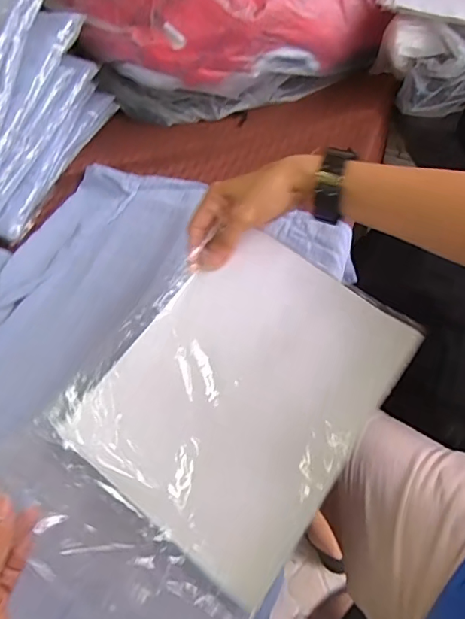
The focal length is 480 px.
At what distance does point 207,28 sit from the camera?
1.905ft

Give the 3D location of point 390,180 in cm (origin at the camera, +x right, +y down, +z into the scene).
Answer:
(14.0, -11.5, 41.0)

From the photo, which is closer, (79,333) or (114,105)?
(79,333)

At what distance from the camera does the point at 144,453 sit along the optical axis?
0.43m

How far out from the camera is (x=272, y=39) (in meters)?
0.61

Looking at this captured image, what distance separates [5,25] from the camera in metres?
0.55

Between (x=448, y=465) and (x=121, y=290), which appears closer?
(x=448, y=465)

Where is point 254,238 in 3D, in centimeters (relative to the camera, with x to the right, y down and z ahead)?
(2.2, -7.1, 47.2)

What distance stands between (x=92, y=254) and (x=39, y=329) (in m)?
0.11

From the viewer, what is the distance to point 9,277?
0.61 metres

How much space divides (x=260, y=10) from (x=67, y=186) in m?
0.38

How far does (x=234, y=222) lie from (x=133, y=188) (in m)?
0.29

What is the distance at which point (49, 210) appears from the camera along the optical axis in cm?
71.0

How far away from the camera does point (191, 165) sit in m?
0.71

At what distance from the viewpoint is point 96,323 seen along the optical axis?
58.6 centimetres

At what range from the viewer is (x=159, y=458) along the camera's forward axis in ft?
1.41

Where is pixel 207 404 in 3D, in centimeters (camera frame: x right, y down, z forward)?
(-2.0, 7.8, 43.6)

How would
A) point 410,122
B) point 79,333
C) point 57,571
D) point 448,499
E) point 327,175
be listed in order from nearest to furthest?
point 57,571 < point 327,175 < point 448,499 < point 79,333 < point 410,122

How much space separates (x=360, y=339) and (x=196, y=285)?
0.16 meters

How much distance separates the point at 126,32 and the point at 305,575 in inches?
38.80

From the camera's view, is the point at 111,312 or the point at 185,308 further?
the point at 111,312

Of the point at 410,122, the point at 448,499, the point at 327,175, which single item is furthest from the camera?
the point at 410,122

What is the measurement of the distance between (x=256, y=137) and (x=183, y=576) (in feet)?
1.81
